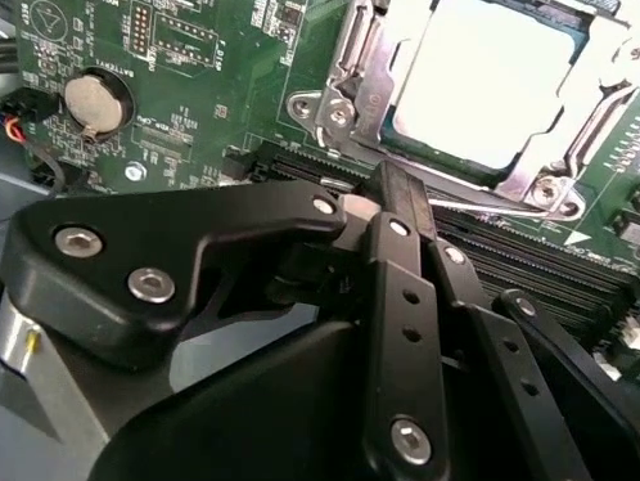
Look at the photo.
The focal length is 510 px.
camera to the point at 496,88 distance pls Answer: Approximately 14.1 cm.
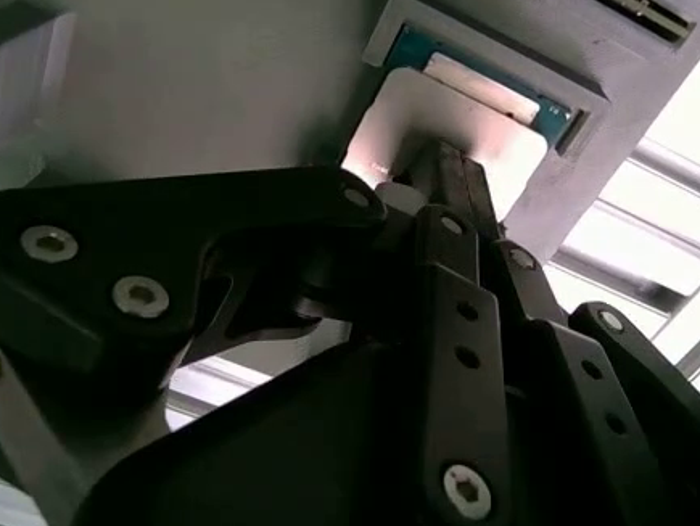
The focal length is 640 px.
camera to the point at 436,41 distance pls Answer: Approximately 14.0 cm.
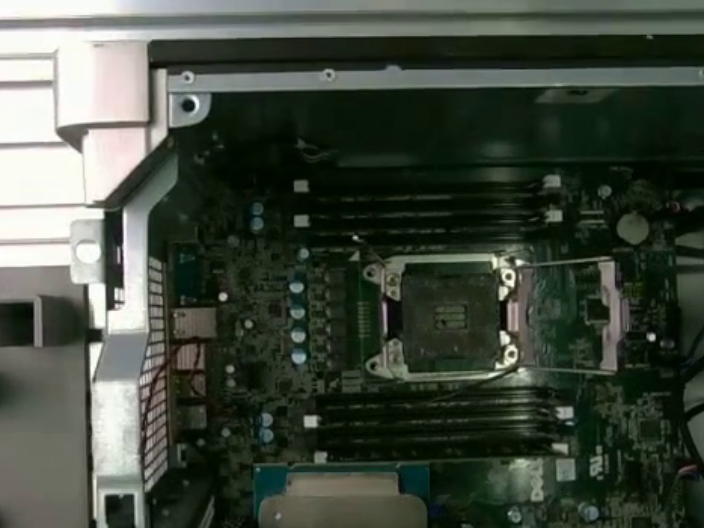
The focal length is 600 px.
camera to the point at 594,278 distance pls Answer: Approximately 37.9 cm.
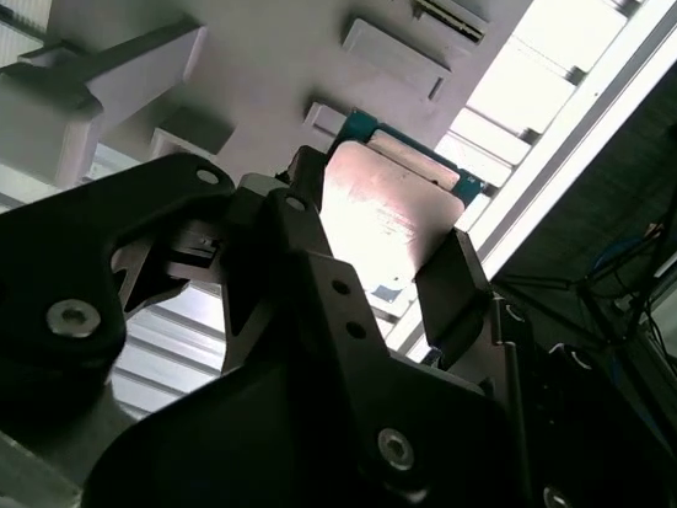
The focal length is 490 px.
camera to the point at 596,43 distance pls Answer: Approximately 25.2 cm.
